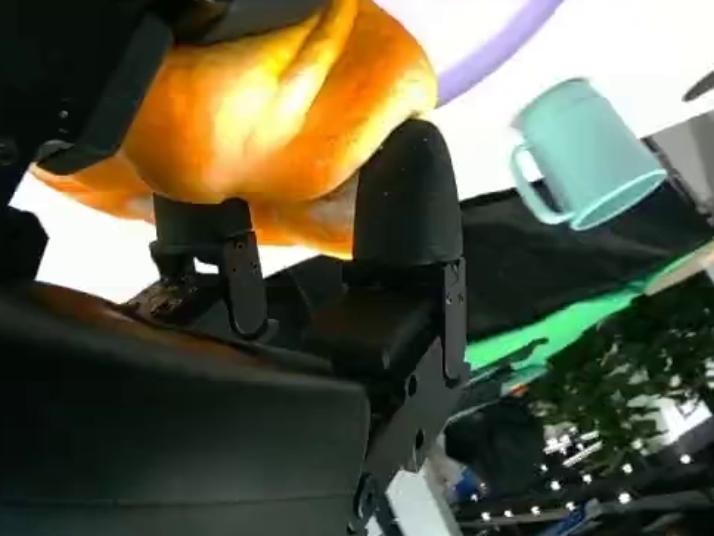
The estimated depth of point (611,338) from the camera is 13.0 ft.
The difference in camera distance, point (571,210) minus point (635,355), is -11.2 ft.
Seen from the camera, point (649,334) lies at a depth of 12.4 ft.
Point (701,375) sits 12.1 ft from the camera.
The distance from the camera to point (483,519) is 16.5 ft.
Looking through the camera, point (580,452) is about 14.4 ft away.
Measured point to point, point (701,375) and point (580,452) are 3.7 ft apart.
